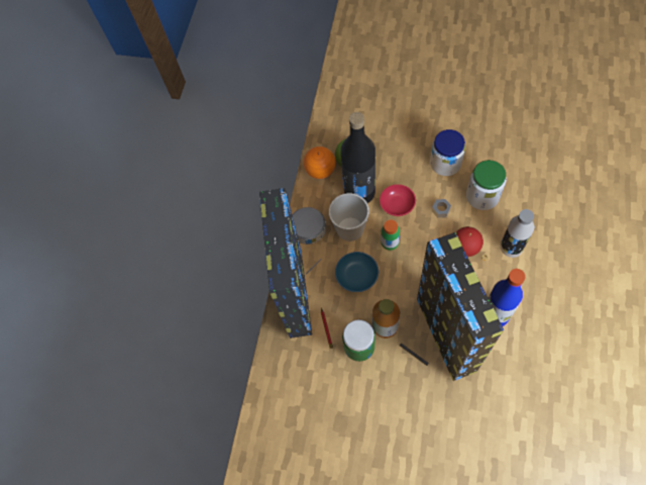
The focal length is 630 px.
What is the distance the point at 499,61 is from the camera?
1.66 metres

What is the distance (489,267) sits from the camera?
1.42 meters

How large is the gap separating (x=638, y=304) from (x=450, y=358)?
44.8cm

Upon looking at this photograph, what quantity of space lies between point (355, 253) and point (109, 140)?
4.975 ft

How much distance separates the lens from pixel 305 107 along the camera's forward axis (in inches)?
100.16

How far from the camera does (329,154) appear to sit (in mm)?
1505

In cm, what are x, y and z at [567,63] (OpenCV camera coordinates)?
(64.0, -46.9, 164.3)

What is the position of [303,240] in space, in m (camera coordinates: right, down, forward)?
(-0.046, -0.004, 1.461)

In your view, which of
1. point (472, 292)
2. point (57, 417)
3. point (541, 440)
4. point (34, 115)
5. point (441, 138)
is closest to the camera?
point (472, 292)

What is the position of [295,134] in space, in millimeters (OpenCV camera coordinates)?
(-110, -426, 2492)

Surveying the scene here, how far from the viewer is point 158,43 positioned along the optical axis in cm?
234.1

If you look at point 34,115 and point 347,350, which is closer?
point 347,350

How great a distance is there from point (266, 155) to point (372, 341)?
4.377 feet

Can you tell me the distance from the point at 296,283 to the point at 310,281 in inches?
12.73

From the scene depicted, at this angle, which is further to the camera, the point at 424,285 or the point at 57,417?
the point at 57,417

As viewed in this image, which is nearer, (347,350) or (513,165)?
(347,350)

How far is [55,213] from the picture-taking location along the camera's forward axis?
2.42 metres

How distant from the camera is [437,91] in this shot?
5.368 ft

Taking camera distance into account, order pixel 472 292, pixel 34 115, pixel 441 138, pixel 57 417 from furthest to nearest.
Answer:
pixel 34 115 > pixel 57 417 > pixel 441 138 > pixel 472 292

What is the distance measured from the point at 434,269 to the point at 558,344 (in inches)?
15.58

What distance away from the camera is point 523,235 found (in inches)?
52.27

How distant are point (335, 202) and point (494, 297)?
1.345 ft

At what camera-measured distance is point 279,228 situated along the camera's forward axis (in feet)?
3.83
